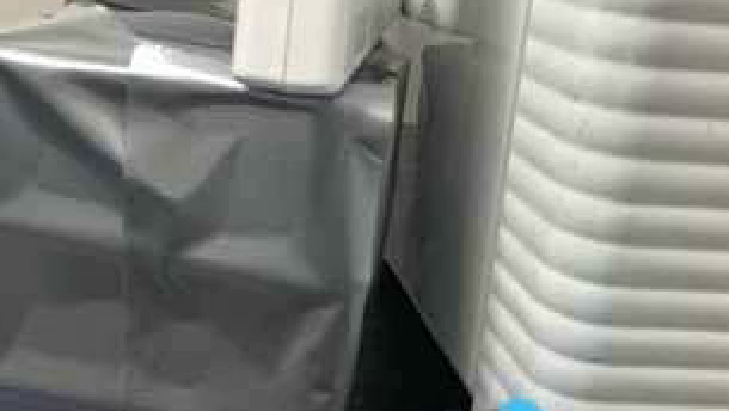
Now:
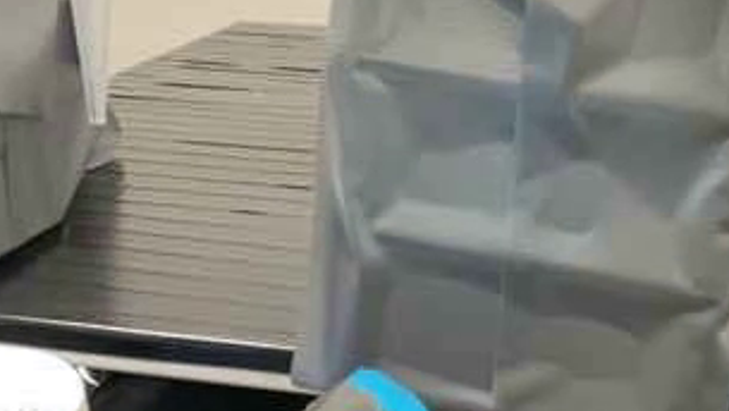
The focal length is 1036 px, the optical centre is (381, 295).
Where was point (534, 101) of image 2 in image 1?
[136, 265]
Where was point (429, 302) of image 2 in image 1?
out of view
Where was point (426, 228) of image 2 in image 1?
[42, 378]
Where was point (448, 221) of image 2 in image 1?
[63, 372]
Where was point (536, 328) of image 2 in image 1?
out of view
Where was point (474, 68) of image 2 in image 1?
[79, 231]
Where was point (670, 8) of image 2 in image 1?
[255, 191]
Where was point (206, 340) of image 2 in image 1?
out of view
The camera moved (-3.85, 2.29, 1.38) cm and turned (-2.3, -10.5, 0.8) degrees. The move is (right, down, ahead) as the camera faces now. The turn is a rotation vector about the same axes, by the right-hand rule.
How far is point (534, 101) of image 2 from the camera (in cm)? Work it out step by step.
In image 1: (136, 265)
Lens distortion: small
Corrected for the turn = (136, 265) rotated by (2.3, 10.5, -0.8) degrees = (329, 227)
Disparity in x = 329 − 534 = -205 px
Pixels from centre = 329 − 381 = -52 px
Depth = (focal length × move right − pixels from centre × move ahead) / disparity = (1036 × (-3.85) − (-52) × 1.38) / (-205) = (-3988.6 − (-71.76)) / (-205) = -3916.84 / (-205) = 19.1 cm
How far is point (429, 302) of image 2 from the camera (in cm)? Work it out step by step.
In image 1: out of view, so can't triangulate
Depth by eye ≈ 22.0 cm
